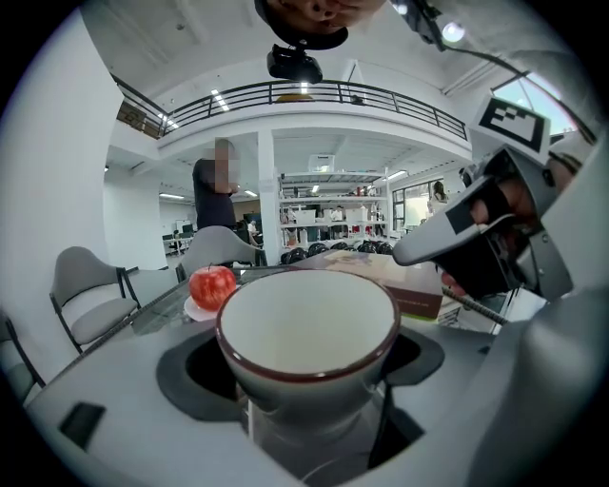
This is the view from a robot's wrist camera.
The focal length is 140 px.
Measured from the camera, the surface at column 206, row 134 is 182.9 cm away.
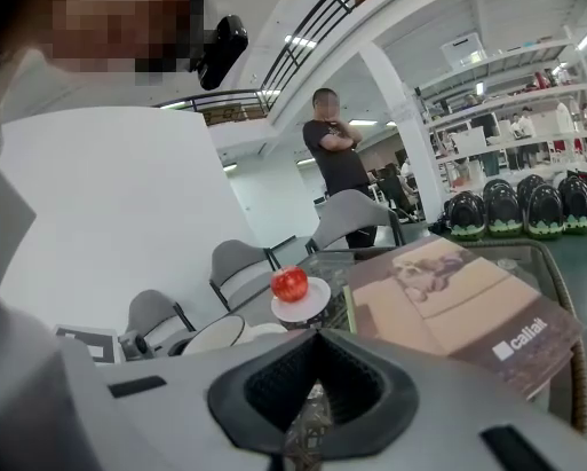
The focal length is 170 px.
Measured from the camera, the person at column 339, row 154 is 114.4 cm away.
